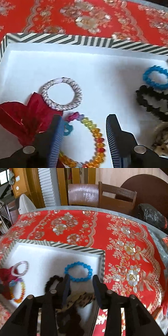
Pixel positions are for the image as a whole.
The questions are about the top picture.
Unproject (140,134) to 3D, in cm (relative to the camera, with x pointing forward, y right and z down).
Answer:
(20.5, 7.7, 6.9)

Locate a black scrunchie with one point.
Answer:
[154, 102]

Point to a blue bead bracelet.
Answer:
(159, 77)

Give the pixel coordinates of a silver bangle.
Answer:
(62, 94)

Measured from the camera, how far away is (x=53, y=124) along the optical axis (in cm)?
11.5

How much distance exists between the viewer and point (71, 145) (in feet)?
0.60

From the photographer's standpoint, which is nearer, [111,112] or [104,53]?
[111,112]

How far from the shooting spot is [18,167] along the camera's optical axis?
6.9 cm

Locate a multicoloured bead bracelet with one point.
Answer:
(97, 139)

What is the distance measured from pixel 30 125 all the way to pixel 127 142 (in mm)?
119

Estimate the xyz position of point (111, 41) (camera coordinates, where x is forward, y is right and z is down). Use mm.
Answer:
(269, 48, -72)

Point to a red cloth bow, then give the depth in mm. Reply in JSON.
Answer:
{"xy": [22, 120], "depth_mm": 165}

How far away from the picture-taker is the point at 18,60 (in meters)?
0.25

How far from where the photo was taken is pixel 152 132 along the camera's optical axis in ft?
0.68

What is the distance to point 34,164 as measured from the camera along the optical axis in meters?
0.08

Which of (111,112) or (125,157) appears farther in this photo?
(111,112)

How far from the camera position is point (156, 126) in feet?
0.69

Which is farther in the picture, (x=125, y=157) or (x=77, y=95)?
(x=77, y=95)

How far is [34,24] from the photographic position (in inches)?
12.70

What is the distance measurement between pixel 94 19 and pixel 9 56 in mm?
225

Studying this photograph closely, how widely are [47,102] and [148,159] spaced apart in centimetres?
14.6

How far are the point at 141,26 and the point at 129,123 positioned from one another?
0.29m
